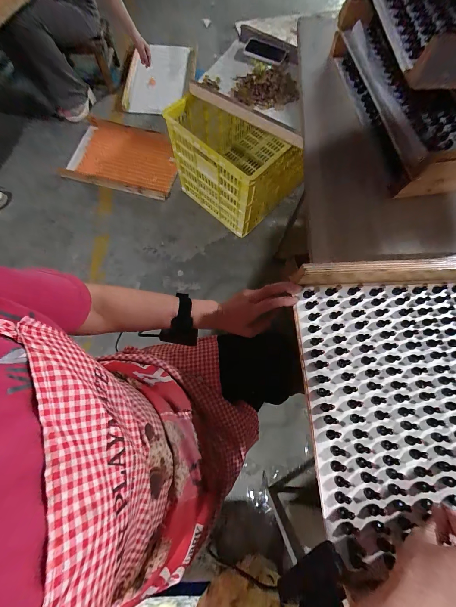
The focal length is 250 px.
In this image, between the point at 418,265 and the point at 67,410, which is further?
the point at 418,265

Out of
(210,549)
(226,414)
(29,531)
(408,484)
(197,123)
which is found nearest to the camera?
(29,531)

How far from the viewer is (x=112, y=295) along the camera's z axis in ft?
1.206

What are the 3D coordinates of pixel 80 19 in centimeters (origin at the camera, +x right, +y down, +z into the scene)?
(-62.5, -120.5, 103.8)

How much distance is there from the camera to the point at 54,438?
0.183m

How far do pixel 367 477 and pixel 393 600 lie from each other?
107mm

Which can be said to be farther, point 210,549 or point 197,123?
point 197,123

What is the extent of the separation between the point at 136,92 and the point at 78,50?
27.1cm

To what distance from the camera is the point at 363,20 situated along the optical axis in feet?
1.597

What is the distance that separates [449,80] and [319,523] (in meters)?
1.157

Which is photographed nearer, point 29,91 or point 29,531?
point 29,531

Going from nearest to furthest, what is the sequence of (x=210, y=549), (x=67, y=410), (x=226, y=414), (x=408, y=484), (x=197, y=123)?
(x=67, y=410) → (x=408, y=484) → (x=226, y=414) → (x=210, y=549) → (x=197, y=123)

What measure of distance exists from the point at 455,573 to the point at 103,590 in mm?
282

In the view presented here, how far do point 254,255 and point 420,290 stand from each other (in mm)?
753

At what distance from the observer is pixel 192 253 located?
1125 millimetres

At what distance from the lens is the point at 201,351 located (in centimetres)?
50.9

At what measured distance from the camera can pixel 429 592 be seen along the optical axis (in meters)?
0.202

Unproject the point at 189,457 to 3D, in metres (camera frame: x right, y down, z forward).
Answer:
(-0.059, 0.238, 0.378)

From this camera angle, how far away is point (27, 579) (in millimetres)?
135

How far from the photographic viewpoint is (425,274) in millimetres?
376

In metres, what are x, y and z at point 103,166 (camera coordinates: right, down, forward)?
(-0.611, -0.673, 1.205)

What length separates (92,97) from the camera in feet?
4.103

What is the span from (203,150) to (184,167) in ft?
0.620
